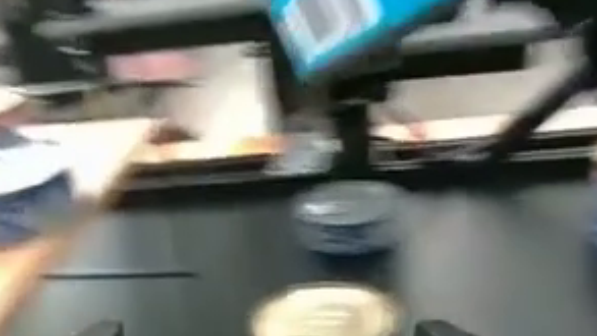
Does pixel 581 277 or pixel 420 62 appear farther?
pixel 420 62

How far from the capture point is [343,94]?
66.7 centimetres

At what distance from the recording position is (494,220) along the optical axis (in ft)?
1.984

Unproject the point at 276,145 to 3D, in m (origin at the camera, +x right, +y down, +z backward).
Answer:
(-0.029, -0.025, -0.791)

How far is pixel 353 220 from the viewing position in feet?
1.868

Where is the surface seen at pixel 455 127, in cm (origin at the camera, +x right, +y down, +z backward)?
(18.1, -4.6, -81.9)

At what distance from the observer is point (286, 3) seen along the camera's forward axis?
7.42 inches

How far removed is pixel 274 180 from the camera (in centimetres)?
71.8

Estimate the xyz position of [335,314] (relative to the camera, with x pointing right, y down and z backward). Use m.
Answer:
(0.023, 0.096, -0.432)

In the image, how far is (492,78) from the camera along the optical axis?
0.975m

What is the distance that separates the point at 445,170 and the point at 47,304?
41.3cm

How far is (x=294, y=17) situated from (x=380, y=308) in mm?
281

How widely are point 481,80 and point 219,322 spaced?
607 mm

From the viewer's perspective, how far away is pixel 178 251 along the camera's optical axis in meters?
0.620

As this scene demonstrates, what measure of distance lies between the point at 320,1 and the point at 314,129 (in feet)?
2.043

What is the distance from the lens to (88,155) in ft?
1.474

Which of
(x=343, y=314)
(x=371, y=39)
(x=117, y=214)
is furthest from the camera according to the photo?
(x=117, y=214)

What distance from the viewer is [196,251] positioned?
0.616m

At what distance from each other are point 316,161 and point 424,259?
20.1 cm

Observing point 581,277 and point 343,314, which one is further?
point 581,277

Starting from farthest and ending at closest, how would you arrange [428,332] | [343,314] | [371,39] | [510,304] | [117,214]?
[117,214]
[510,304]
[343,314]
[371,39]
[428,332]

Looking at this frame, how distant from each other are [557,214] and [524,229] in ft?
0.123

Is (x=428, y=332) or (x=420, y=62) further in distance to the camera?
(x=420, y=62)
